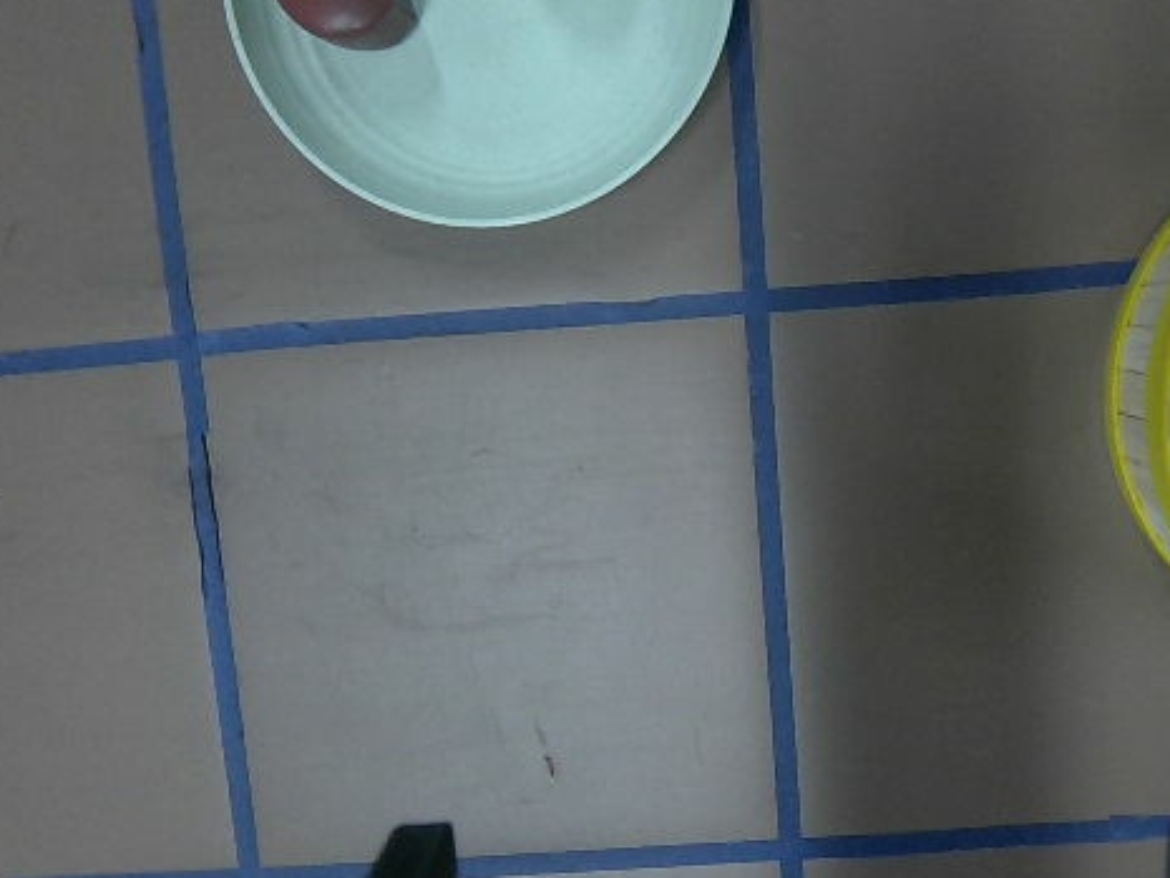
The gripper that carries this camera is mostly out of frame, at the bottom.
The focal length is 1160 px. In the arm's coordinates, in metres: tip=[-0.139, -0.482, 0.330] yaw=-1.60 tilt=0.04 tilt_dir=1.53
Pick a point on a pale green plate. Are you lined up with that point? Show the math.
Pale green plate: pixel (532, 91)
Spot straight below the gripper: (774, 481)
Offset right in the picture ≈ -0.099 m
Offset up in the picture ≈ 0.162 m
Picture right, in the arm's axes = (cos(yaw), sin(yaw)) = (cos(-1.60), sin(-1.60)) = (-0.029, -1.000)
Picture up, in the arm's axes = (-sin(yaw), cos(yaw)) = (1.000, -0.029)
Move = offset right × picture right + offset up × picture up = -0.099 × (-0.029, -1.000) + 0.162 × (1.000, -0.029) = (0.165, 0.094) m
Target = tip + move = (-0.139, -0.482) + (0.165, 0.094) = (0.026, -0.388) m
Distance to move = √(0.165² + 0.094²) = 0.190 m
Lined up (within 0.02 m)? 0.190 ≥ 0.02, so no
